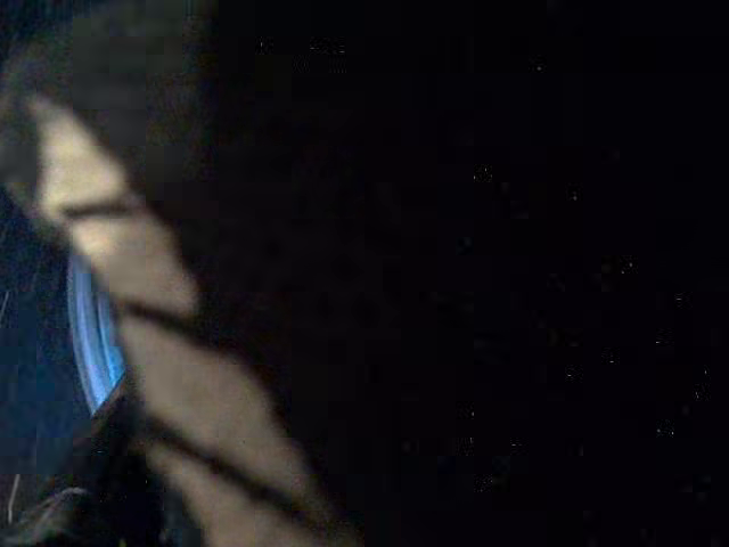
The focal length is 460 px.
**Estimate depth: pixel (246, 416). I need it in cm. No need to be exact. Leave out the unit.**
7

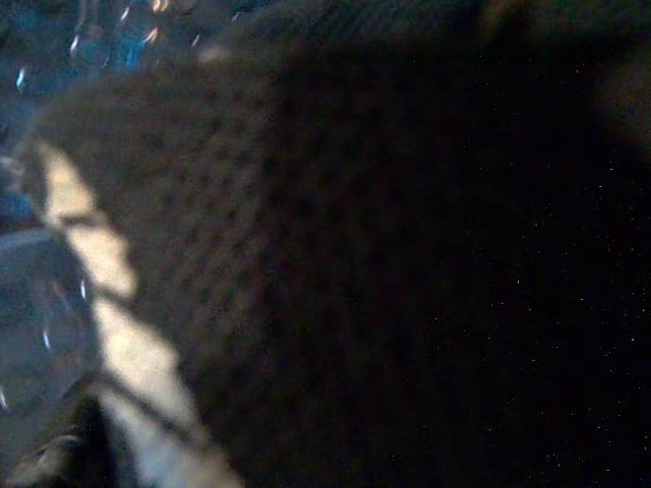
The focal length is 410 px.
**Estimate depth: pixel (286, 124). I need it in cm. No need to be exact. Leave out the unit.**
5

